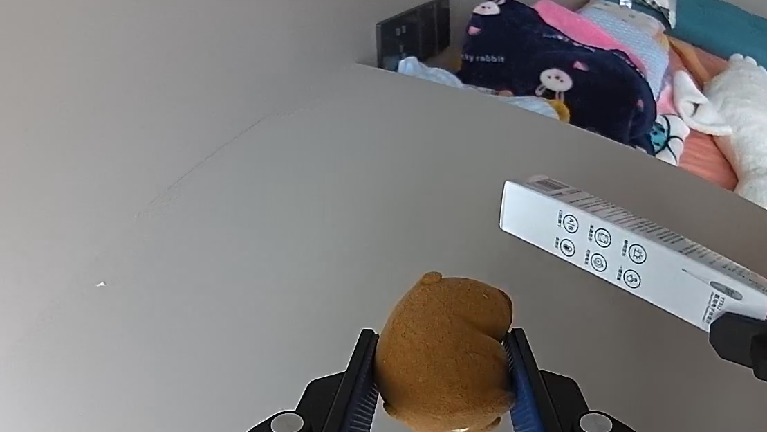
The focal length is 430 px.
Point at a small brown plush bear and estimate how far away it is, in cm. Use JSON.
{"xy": [440, 362], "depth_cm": 9.7}
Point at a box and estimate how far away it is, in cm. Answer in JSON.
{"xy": [663, 268], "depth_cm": 14.5}
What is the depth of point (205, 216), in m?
0.296
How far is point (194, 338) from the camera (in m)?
0.227
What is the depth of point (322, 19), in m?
0.397
